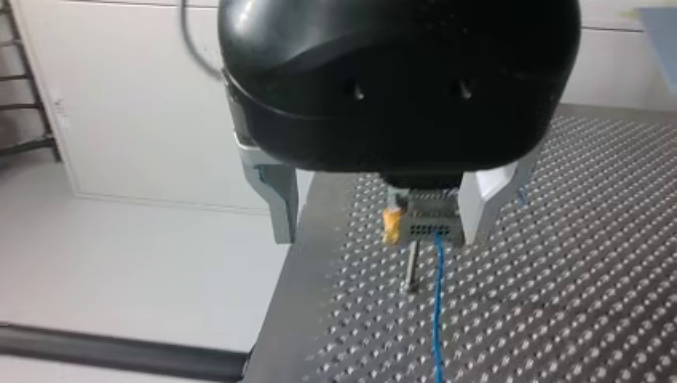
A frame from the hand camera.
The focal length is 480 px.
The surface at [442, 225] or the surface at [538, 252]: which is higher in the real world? surface at [442, 225]
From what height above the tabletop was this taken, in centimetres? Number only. 34.1
